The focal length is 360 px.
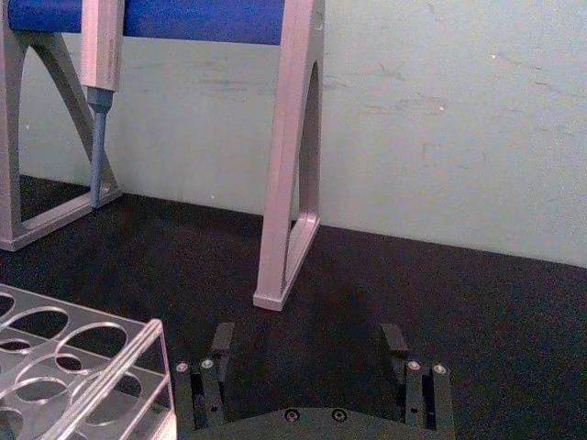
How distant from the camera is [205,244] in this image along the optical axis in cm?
39.7

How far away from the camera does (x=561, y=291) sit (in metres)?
0.354

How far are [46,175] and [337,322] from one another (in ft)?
1.650

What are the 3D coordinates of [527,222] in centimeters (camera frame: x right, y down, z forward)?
(26.2, 0.2, 39.7)

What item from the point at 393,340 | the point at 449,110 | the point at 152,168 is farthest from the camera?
the point at 152,168

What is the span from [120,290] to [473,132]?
0.379 meters

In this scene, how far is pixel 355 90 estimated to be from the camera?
38.7cm

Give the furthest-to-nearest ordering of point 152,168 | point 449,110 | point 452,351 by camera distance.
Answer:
point 152,168, point 449,110, point 452,351

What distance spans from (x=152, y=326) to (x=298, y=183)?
27.9 centimetres

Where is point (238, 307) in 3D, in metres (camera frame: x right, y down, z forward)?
(-0.045, 0.074, 0.307)

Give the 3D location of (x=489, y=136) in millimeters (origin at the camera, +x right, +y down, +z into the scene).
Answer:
(205, -88, 373)

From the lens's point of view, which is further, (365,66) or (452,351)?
(365,66)

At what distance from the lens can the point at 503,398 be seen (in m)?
0.240

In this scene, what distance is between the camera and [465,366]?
26.3 cm

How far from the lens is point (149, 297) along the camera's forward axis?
0.312 meters

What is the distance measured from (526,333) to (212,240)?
31.2 cm

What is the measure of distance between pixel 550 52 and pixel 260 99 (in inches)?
11.43

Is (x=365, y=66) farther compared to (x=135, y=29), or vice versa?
(x=365, y=66)

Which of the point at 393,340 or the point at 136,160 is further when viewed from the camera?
the point at 136,160

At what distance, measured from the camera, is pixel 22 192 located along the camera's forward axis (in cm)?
49.1

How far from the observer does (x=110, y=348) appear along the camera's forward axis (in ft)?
0.862

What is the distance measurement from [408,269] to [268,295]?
0.522 ft

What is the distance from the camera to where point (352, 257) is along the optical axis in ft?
1.279
